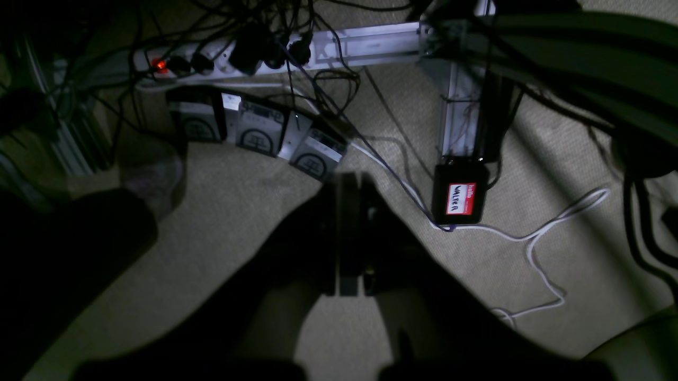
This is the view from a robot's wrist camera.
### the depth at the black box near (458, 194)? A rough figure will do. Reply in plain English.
That's 587 mm.

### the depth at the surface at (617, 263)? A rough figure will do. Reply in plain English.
That's 805 mm.

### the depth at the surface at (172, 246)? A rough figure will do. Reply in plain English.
That's 823 mm.

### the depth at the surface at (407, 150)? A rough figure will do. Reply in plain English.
That's 635 mm.

